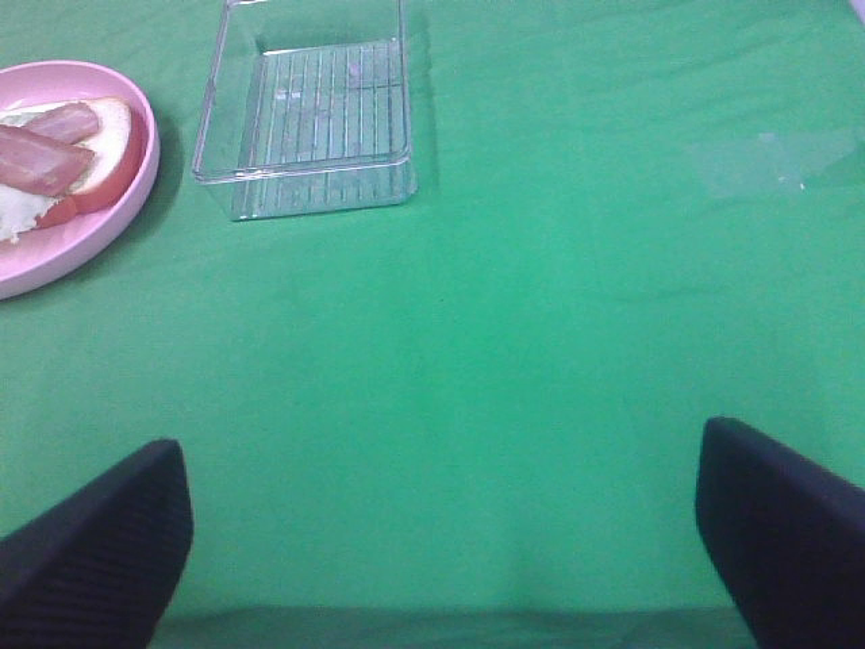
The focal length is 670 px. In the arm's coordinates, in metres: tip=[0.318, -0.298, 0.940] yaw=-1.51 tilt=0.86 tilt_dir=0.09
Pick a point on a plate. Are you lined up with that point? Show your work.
Plate: pixel (49, 253)
Where the gripper would land if it went straight down: (436, 592)
Error right in the image ≈ -0.240 m
Error up in the image ≈ 0.200 m
Image right, in the arm's axes = (cos(yaw), sin(yaw)) = (cos(-1.51), sin(-1.51)) = (0.061, -0.998)
Image up, in the arm's axes = (-sin(yaw), cos(yaw)) = (0.998, 0.061)
Move = error right * image right + error up * image up = -0.240 * (0.061, -0.998) + 0.200 * (0.998, 0.061) = (0.185, 0.252) m
New position = tip + move = (0.318, -0.298) + (0.185, 0.252) = (0.503, -0.046) m
Length of the move = sqrt(0.185^2 + 0.252^2) = 0.313 m
Lined up (within 0.02 m)? 0.313 >= 0.02, so no
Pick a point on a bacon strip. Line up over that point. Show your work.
Bacon strip: pixel (41, 165)
Where the gripper would land if it went straight down: (436, 592)
Error right in the image ≈ -0.250 m
Error up in the image ≈ 0.254 m
Image right, in the arm's axes = (cos(yaw), sin(yaw)) = (cos(-1.51), sin(-1.51)) = (0.061, -0.998)
Image up, in the arm's axes = (-sin(yaw), cos(yaw)) = (0.998, 0.061)
Move = error right * image right + error up * image up = -0.250 * (0.061, -0.998) + 0.254 * (0.998, 0.061) = (0.238, 0.265) m
New position = tip + move = (0.318, -0.298) + (0.238, 0.265) = (0.556, -0.033) m
Length of the move = sqrt(0.238^2 + 0.265^2) = 0.356 m
Already lined up (within 0.02 m)? 0.356 >= 0.02, so no
